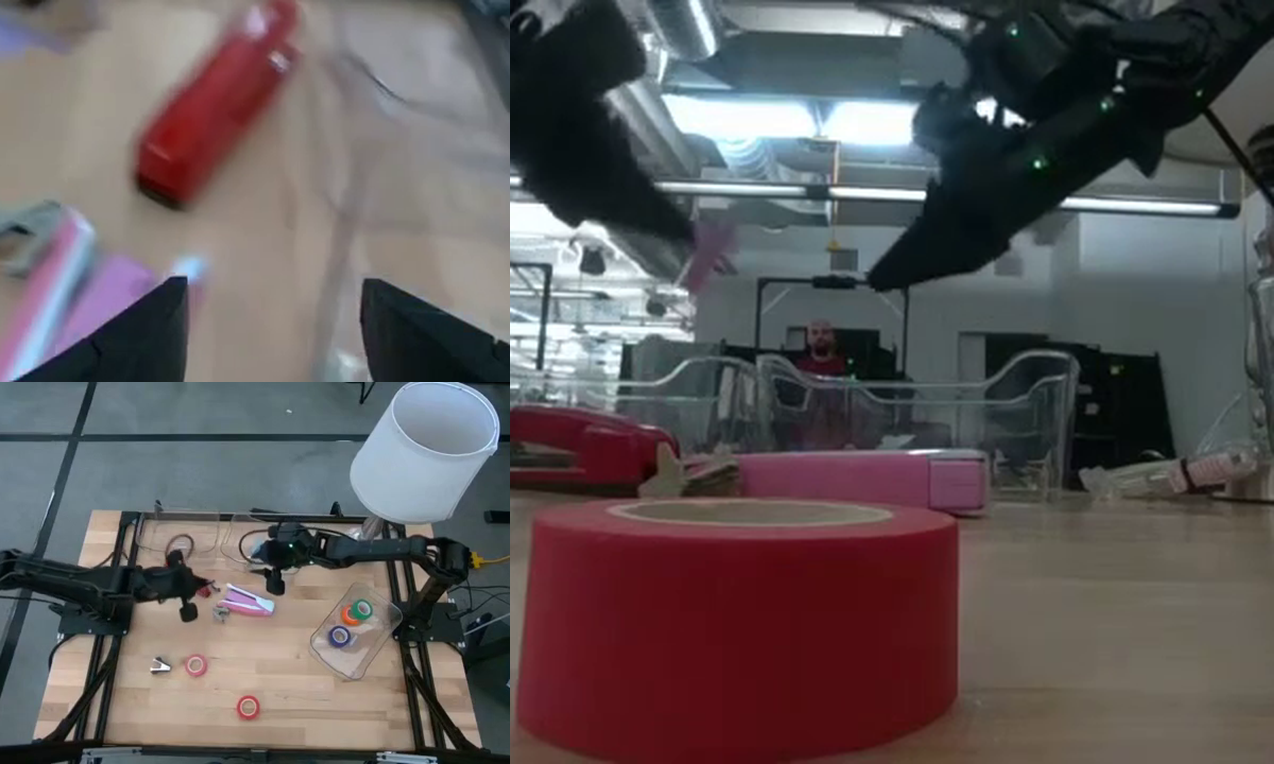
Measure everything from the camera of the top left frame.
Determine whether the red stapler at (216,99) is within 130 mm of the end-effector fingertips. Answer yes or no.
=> no
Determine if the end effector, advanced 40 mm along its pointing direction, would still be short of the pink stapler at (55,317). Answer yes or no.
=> yes
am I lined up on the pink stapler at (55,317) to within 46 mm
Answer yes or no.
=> no
